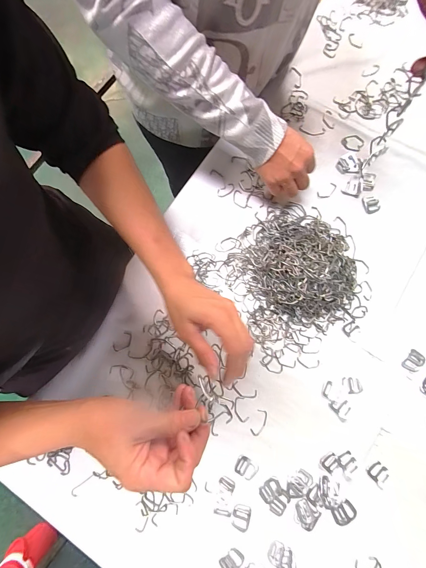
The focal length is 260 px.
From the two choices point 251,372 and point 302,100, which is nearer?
point 251,372

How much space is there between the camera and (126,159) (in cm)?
28.5

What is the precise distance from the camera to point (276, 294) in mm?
411

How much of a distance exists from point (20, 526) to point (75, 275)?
1.35 m

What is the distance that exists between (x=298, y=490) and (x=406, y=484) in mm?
157

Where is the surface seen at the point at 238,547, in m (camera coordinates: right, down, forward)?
(0.036, 0.374, 0.367)

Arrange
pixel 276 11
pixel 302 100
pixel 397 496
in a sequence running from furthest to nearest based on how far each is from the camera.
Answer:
pixel 302 100 > pixel 397 496 > pixel 276 11

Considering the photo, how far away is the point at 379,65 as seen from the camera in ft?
1.68

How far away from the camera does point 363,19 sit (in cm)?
53.8

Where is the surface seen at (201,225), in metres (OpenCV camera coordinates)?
(-0.021, -0.103, 0.455)

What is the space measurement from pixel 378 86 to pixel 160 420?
689mm

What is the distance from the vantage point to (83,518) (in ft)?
1.24

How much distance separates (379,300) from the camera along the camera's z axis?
1.408 ft

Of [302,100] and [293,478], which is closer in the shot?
[293,478]

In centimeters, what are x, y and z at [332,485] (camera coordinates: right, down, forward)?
(17.4, 29.4, 37.7)

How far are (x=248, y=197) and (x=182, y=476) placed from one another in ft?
1.36

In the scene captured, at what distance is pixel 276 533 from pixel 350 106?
0.73m

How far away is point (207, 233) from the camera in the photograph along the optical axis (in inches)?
17.82

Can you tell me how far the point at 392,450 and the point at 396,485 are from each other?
4.6 cm

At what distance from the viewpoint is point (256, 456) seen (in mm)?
388

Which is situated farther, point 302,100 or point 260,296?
point 302,100

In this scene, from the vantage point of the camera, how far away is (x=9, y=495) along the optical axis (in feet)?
3.53

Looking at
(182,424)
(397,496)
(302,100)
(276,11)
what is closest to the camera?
(182,424)
